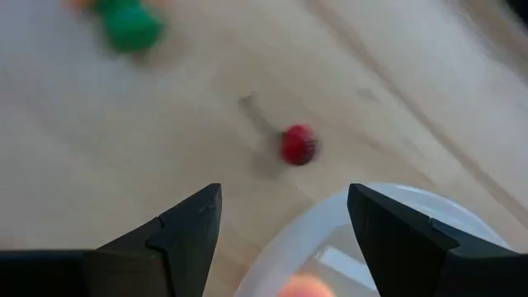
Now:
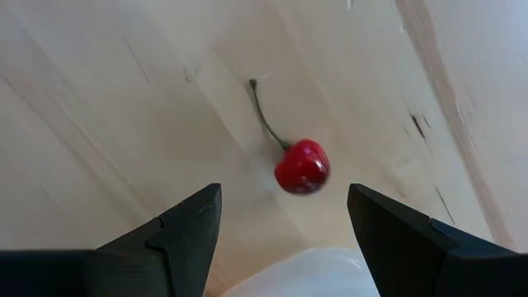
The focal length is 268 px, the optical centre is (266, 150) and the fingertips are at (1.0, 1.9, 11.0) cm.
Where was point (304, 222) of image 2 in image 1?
[310, 186]
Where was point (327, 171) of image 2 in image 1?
[318, 144]
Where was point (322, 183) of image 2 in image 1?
[317, 153]
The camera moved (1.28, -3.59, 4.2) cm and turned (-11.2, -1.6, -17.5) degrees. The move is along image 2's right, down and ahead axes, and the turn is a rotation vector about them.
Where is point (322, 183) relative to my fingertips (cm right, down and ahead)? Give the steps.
Match in image 1: (317, 153)
Lens distortion: small
Corrected for the turn = (317, 153) rotated by (11.2, 1.6, 17.5) degrees = (330, 118)
Shift in y = 118 − 183 = -65 px
Pixels from centre = 118 − 150 = -32 px
Depth = (focal length × move down − pixels from centre × move ahead) / shift = (268 × (-3.59) − (-32) × 4.2) / (-65) = (-962.12 − (-134.4)) / (-65) = -827.72 / (-65) = 12.7 cm
Right of the camera = (x − centre x) × depth / focal length = (322 − 266) × 12.7 / 268 = 2.7 cm
Down from the camera = (y − centre y) × depth / focal length = (183 − 150) × 12.7 / 268 = 1.6 cm
From the fingertips = (right, down, depth) − fingertips = (2.7, 1.6, 12.7) − (1.0, 1.9, 11.0) = (1.7, -0.3, 1.7) cm
Would the fingertips close on that exact spot? no
